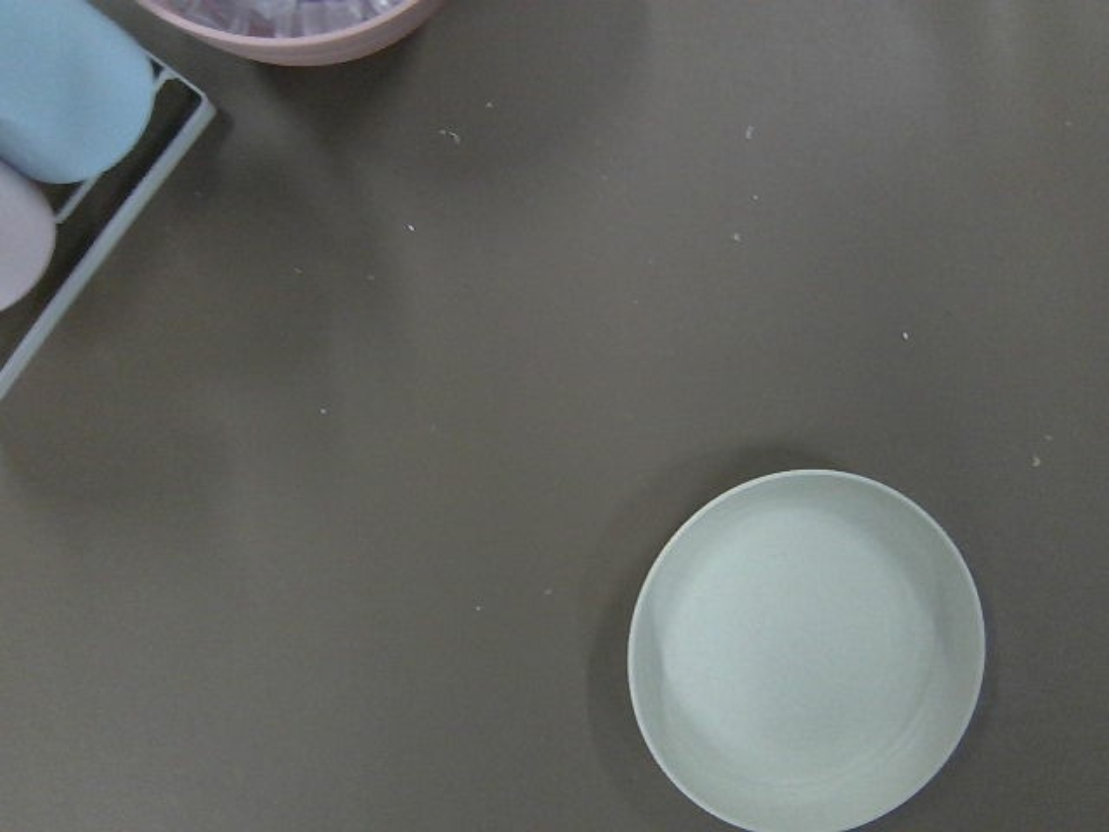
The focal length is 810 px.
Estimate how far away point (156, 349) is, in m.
0.43
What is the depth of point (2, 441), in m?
0.43
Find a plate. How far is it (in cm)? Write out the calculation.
Location: (808, 649)
Endpoints: (628, 650), (985, 650)
Size in the image = 985 - 628 = 357 px
Actual size ≈ 18.8 cm
Distance from the camera = focal length · actual size / size in the image = 810 · 18.8 / 357 = 42.7 cm
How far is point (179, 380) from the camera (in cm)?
42.9
